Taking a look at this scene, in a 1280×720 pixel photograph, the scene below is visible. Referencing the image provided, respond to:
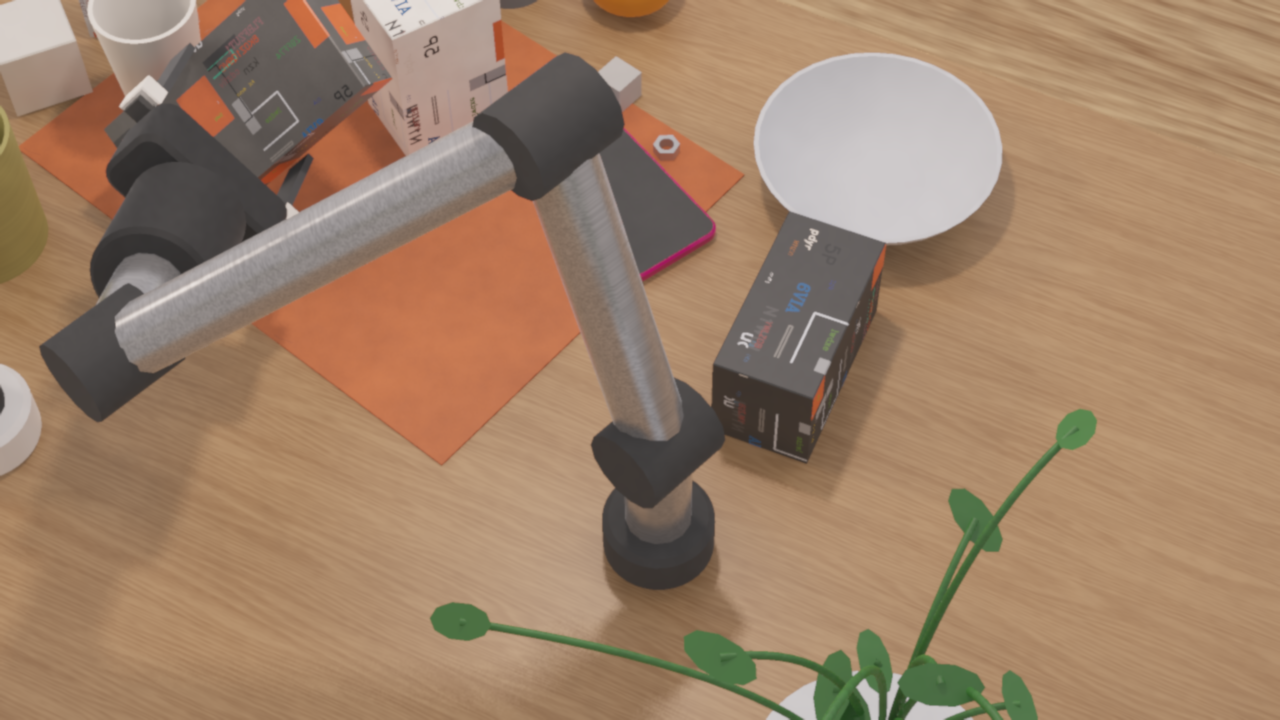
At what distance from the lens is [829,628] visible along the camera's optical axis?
1.286 m

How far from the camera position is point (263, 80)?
1357mm

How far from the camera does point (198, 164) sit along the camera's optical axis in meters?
1.264

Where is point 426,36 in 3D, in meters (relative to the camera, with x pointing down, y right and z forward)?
(-0.211, -0.140, 1.403)

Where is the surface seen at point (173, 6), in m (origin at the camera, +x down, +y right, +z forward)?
(-0.241, -0.318, 1.465)

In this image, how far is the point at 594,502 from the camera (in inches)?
52.63

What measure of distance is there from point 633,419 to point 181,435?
34.3 centimetres

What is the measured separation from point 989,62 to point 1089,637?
1.246m

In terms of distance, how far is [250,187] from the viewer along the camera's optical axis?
129.3 centimetres

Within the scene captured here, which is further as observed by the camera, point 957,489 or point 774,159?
point 774,159

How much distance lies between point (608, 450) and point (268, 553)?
0.815ft

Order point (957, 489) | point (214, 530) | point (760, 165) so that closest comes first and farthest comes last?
point (957, 489), point (214, 530), point (760, 165)

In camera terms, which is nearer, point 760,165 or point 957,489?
point 957,489

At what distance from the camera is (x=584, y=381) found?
1.388 m

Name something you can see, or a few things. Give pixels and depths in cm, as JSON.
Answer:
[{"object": "cube", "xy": [623, 81], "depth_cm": 150.0}, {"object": "box", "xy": [274, 81], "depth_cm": 135.4}]

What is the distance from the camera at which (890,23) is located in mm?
2450

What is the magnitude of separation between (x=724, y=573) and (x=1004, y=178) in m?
0.367

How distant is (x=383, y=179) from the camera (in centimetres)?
108.6
